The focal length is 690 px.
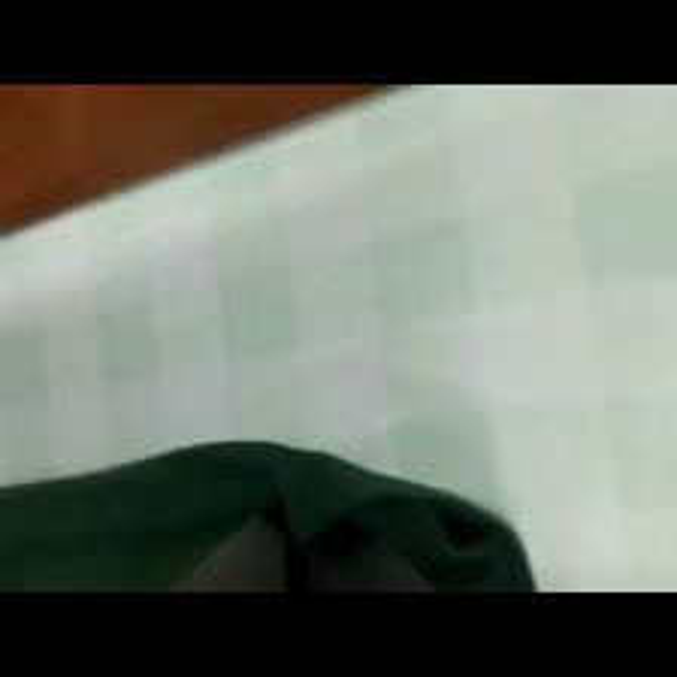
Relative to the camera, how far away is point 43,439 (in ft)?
1.287

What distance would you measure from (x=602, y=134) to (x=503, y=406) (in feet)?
0.336

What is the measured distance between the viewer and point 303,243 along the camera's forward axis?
30.5cm

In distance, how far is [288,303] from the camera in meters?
0.309

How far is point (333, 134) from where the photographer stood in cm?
29.7

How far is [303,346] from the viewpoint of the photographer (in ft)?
1.002

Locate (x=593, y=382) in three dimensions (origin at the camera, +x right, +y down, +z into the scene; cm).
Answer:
(10.6, 0.2, 24.6)

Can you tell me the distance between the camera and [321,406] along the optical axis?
30.1 centimetres

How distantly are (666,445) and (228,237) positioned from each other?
0.661 feet

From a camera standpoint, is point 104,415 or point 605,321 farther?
point 104,415

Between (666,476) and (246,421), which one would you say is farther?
(246,421)

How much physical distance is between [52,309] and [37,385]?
4.7 cm

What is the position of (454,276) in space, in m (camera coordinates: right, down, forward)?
(0.063, -0.039, 0.271)

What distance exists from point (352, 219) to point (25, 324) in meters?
0.202

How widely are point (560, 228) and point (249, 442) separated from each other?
0.526 ft

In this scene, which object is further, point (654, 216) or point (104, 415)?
point (104, 415)

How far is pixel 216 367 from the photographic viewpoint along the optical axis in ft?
1.081

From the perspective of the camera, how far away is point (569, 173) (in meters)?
0.250

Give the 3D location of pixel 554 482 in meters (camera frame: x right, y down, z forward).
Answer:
(0.095, 0.039, 0.253)

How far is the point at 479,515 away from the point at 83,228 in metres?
0.251

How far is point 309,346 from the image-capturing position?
304 millimetres
